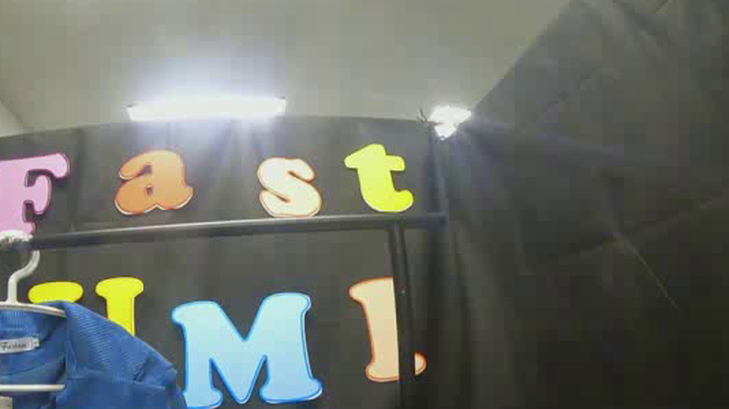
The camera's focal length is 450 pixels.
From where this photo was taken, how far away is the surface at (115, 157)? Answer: ~120.2 centimetres
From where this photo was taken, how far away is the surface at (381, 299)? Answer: ~112.1 centimetres
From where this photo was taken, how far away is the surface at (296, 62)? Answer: ~288.8 centimetres
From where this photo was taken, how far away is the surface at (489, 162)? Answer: ~122.3 centimetres
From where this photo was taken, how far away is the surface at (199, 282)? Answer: ~102.9 centimetres
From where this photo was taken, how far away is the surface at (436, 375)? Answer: ~105.3 centimetres
